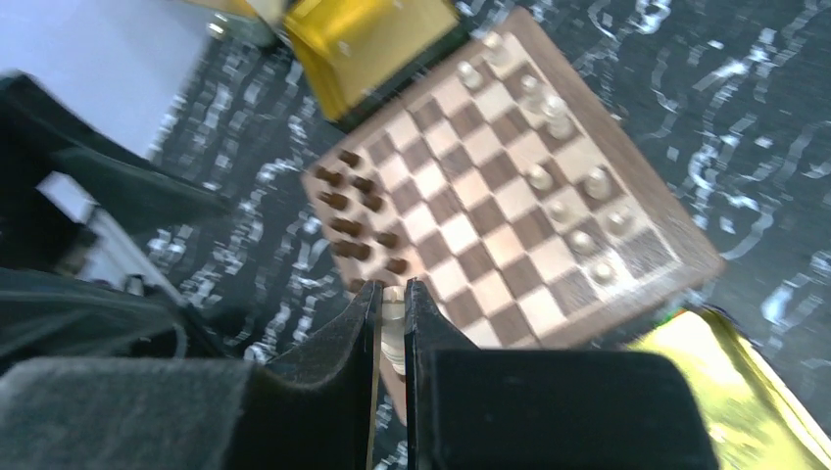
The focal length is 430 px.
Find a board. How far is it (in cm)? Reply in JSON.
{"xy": [448, 147], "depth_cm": 40.4}
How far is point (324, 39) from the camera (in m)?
0.52
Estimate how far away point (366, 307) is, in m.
0.11
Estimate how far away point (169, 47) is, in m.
0.66
